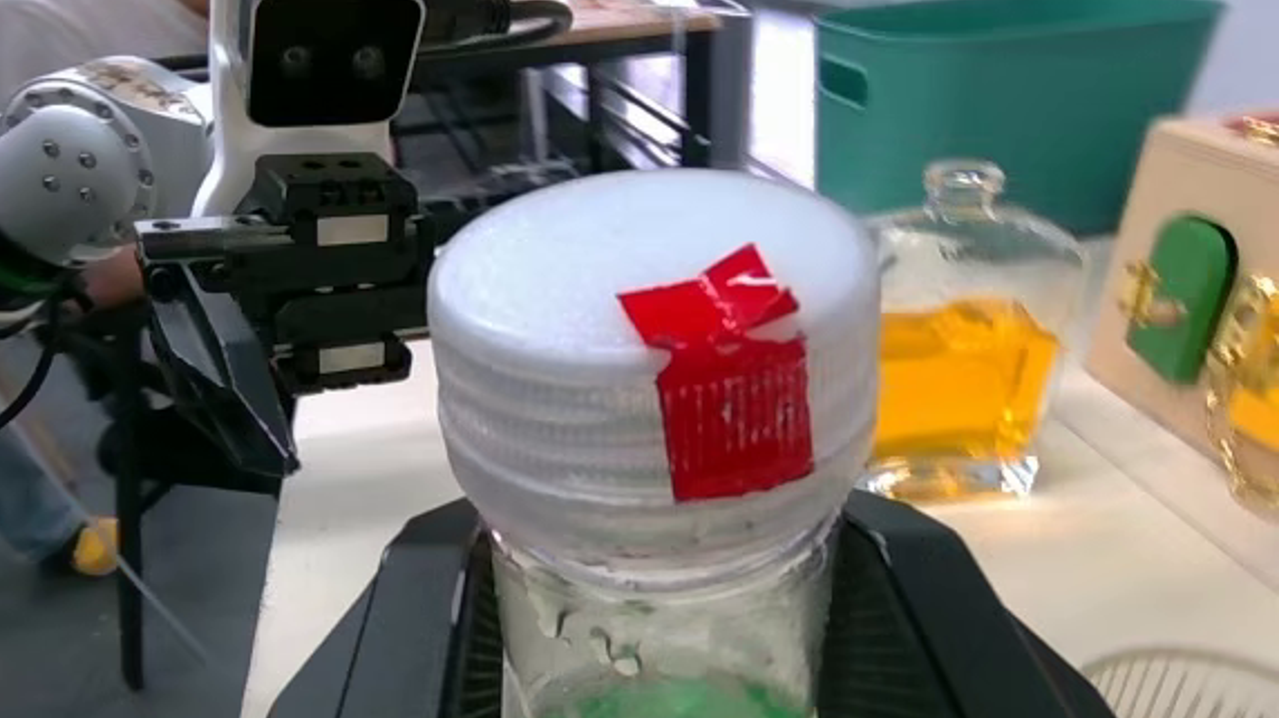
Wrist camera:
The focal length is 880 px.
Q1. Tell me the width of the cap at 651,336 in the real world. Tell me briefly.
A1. The cap at 651,336: about 3.4 cm.

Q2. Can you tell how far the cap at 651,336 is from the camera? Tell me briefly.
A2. About 6.0 cm.

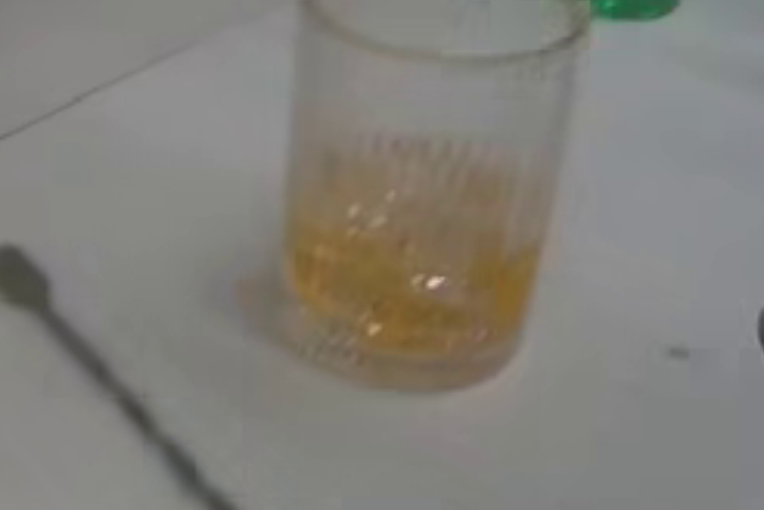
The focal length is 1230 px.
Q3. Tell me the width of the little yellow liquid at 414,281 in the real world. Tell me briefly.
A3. The little yellow liquid at 414,281: about 6.5 cm.

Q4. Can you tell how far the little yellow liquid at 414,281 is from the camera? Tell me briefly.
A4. About 30.4 cm.

